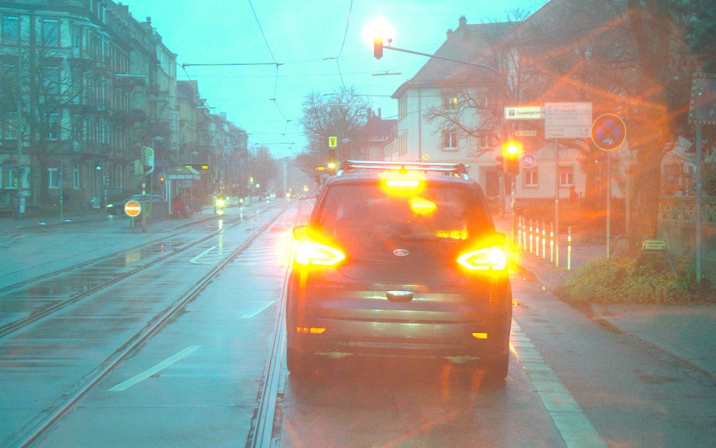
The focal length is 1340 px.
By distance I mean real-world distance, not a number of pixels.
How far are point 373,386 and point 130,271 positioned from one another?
42.8 m

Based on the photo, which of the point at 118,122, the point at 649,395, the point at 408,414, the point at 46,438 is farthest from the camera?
the point at 118,122

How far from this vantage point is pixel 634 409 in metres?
10.2

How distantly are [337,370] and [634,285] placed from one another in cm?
995

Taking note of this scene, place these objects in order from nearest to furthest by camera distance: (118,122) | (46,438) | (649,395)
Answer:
(46,438) → (649,395) → (118,122)

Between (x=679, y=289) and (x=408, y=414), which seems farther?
(x=679, y=289)

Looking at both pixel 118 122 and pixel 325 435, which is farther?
pixel 118 122

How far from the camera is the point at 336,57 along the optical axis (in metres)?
10.3

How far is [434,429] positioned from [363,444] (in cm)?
173

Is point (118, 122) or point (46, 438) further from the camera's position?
point (118, 122)

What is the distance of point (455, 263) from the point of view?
10358 millimetres

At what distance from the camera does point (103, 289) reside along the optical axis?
52.1 meters

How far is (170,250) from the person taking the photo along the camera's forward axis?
52.4 meters

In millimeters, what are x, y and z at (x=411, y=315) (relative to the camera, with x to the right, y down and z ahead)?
(411, 691, 10233)

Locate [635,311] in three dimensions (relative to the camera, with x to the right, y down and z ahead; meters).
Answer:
(3.86, 1.20, 18.65)

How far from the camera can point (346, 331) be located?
1038cm

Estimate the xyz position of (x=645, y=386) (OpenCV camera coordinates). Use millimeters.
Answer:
(2483, 1388, 11540)

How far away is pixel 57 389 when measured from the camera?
1057 cm

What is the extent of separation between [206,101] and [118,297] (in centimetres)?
833

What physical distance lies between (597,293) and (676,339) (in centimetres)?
425

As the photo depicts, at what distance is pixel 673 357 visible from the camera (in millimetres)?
13678

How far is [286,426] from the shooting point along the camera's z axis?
887 centimetres

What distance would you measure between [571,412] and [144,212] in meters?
43.7
